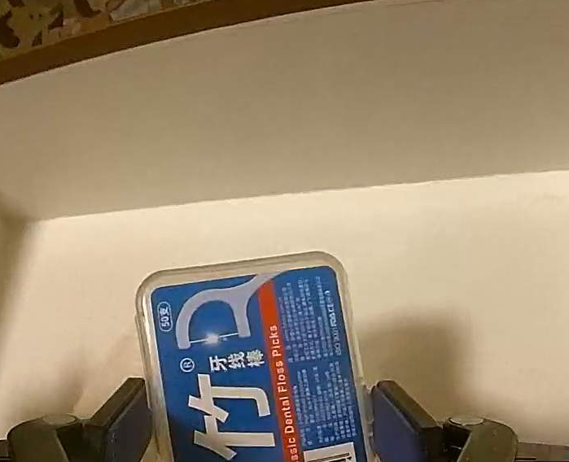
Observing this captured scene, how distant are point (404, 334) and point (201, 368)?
5.02 inches

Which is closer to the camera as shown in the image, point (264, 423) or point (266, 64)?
point (264, 423)

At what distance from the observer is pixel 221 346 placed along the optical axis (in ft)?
0.434

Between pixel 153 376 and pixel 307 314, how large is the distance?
0.122ft

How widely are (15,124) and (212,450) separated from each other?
0.653 ft

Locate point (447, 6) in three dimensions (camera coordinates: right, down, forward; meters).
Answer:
(0.054, -0.073, 0.186)

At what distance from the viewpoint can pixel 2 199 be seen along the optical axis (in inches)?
12.61

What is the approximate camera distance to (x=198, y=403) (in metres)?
0.128

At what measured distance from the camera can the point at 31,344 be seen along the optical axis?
0.966ft

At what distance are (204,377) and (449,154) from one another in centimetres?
16.4

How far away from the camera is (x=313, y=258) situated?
142 mm

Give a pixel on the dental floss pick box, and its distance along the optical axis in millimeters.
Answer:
[259, 408], 129 millimeters

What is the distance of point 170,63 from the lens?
0.221 m

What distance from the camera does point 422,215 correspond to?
263 mm

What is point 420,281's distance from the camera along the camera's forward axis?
9.78 inches

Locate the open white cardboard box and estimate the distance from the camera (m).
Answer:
[264,107], 0.239 m

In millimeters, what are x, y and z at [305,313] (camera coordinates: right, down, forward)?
(5, 19, 137)

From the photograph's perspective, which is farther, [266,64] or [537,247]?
[537,247]

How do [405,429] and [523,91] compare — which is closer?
[405,429]
